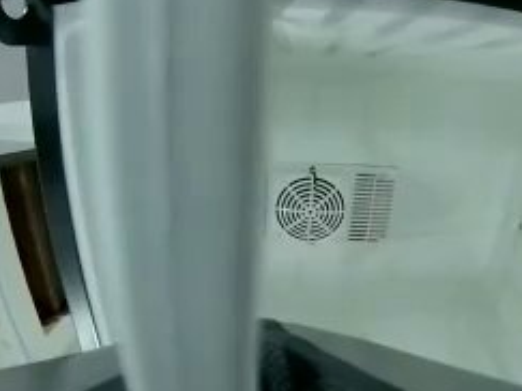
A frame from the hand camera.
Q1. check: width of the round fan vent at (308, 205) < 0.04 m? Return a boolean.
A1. False

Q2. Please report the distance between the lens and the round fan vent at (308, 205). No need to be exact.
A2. 36 cm from the camera.

